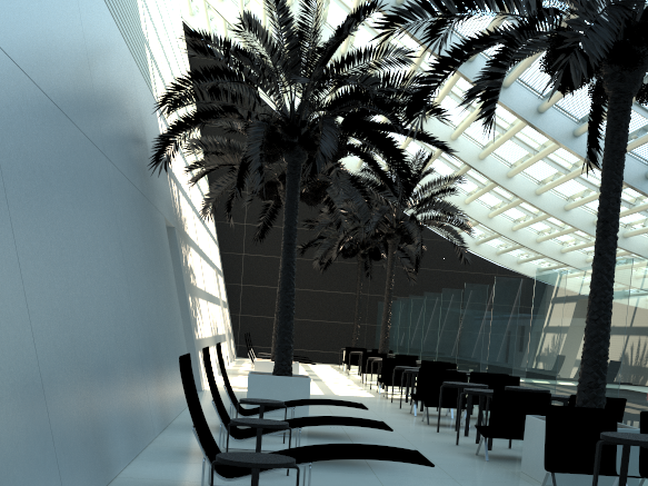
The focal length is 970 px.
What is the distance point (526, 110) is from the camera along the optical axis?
22463 mm

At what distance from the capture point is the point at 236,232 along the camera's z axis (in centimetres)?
4065

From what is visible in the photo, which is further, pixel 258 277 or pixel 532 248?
pixel 258 277

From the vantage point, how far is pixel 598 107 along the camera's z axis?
1227 cm

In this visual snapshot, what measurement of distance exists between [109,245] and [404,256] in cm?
2730

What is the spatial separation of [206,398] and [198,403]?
9868mm

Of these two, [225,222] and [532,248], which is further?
[225,222]

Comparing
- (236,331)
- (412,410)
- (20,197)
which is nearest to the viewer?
(20,197)

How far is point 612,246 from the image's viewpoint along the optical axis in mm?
10444

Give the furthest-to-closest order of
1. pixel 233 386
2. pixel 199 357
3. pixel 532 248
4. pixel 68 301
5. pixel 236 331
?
1. pixel 236 331
2. pixel 532 248
3. pixel 233 386
4. pixel 199 357
5. pixel 68 301

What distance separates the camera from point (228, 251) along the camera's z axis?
1598 inches

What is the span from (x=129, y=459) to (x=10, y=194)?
11.6 feet

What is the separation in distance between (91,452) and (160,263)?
827cm

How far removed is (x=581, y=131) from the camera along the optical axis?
22.0 meters

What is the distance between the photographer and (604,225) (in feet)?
34.4

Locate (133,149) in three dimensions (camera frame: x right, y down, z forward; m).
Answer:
(-2.76, -1.30, 14.79)

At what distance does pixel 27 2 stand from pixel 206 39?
801 centimetres

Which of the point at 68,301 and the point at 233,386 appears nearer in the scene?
the point at 68,301

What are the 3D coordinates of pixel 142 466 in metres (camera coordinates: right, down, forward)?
(-1.75, 2.11, 9.13)

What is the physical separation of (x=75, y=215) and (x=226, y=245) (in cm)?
3175

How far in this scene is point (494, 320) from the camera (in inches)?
724

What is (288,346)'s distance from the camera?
624 inches

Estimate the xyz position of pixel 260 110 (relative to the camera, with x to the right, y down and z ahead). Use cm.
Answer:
(-136, -276, 2212)
